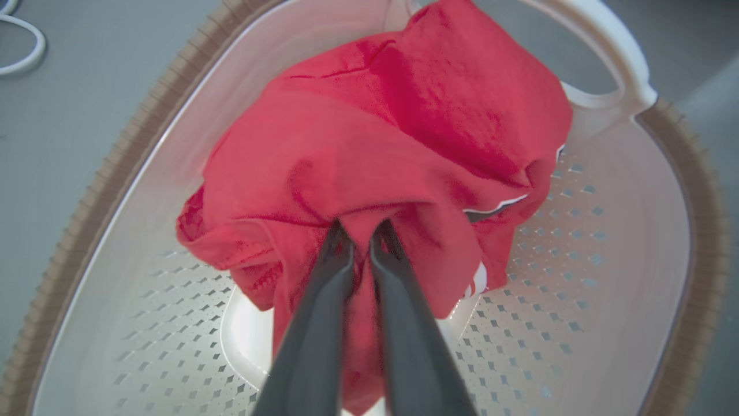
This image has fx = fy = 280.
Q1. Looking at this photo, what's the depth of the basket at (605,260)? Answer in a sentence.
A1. By my estimate, the basket at (605,260) is 5.4 inches from the camera.

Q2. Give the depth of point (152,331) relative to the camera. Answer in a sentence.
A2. From where the picture was taken, point (152,331) is about 7.1 inches away.

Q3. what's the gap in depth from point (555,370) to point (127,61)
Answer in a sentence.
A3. Along the optical axis, point (127,61) is offset behind point (555,370) by 5.9 inches.

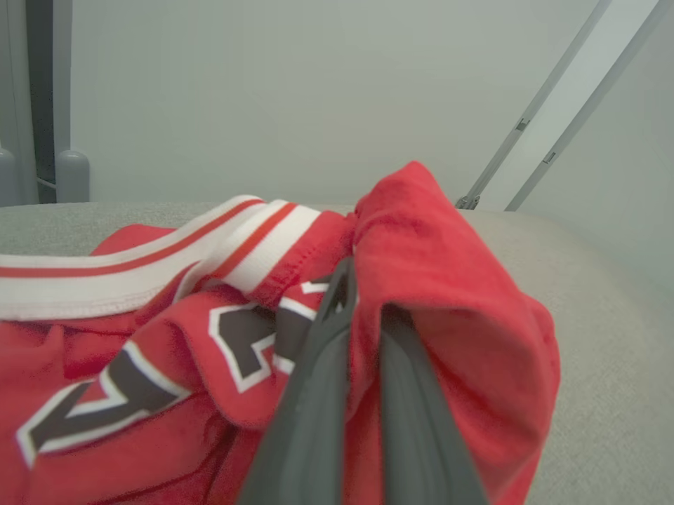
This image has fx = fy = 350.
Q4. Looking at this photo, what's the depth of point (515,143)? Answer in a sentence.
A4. By my estimate, point (515,143) is 45.1 inches from the camera.

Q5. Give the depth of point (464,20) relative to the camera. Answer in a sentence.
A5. From where the picture was taken, point (464,20) is about 26.9 inches away.

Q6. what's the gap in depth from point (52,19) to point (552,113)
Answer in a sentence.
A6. Along the optical axis, point (552,113) is offset behind point (52,19) by 26.1 inches.

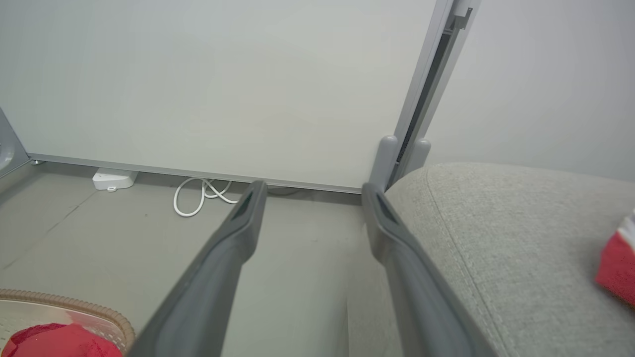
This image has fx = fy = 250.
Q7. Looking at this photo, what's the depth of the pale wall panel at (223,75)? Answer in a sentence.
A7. By my estimate, the pale wall panel at (223,75) is 19.4 inches from the camera.

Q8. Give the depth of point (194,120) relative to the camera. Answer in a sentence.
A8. From where the picture was taken, point (194,120) is about 21.8 inches away.

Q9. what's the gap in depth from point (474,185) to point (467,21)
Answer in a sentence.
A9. Along the optical axis, point (467,21) is offset behind point (474,185) by 7.5 inches.

